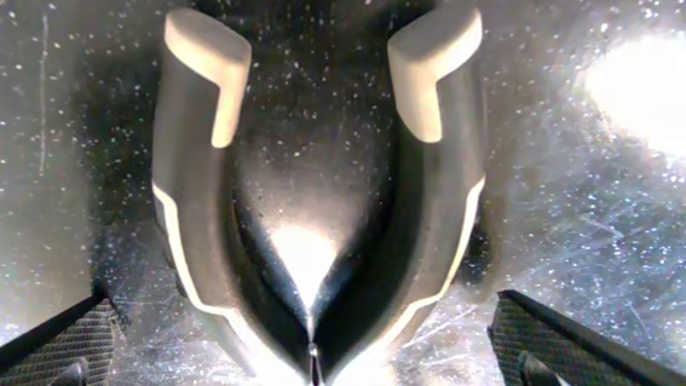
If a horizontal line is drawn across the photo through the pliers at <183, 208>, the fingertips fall below it.
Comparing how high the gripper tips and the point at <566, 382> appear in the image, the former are higher.
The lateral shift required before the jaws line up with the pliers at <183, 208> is 1.7 cm left.
